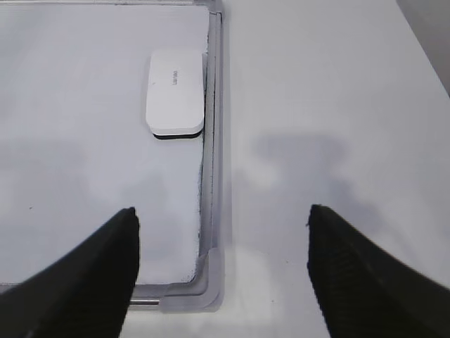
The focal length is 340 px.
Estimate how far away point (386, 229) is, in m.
0.325
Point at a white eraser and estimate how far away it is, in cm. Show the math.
Location: (176, 91)
Opposite edges: (147, 92), (203, 92)
Apparent size = 203 - 147 = 56 px
True size: about 6.0 cm
Distance from the camera = focal length * true size / apparent size = 340 * 6.0 / 56 = 36.4 cm
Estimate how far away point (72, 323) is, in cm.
7.0
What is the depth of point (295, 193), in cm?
34.7
